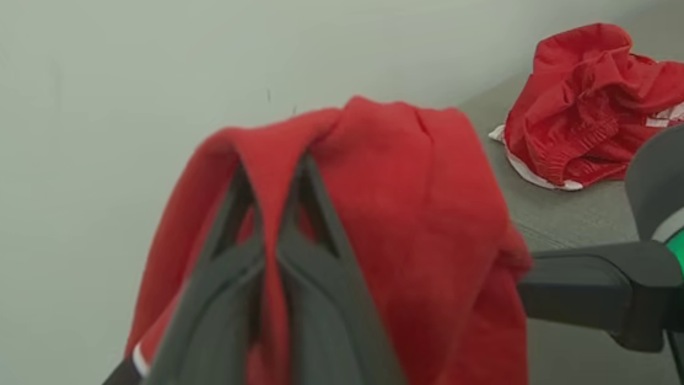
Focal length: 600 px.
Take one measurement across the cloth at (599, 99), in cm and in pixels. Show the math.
True size ≈ 17.7 cm
Opposite edges: (508, 153), (665, 61)
Size in the image = √((665 - 508)² + (153 - 61)²) = 182 px
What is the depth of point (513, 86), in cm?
76.0
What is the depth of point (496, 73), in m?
0.971
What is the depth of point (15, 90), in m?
0.556
